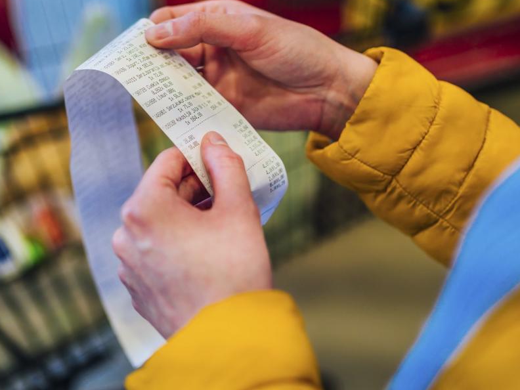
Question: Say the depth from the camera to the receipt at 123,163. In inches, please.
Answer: In this image, the depth of the receipt at 123,163 is roughly 16 inches.

